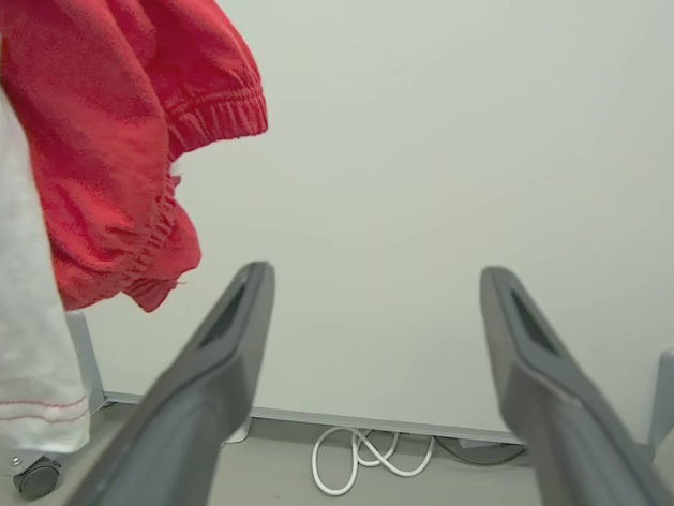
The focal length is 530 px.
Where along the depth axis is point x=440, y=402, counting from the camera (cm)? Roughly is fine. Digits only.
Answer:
80
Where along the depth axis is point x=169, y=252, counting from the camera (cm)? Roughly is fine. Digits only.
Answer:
18
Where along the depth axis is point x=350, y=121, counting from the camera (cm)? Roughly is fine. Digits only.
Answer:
70
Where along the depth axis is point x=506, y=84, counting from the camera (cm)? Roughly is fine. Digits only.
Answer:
63
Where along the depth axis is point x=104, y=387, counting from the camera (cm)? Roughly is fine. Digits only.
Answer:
99
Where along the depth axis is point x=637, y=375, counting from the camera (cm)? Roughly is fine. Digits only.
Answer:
70
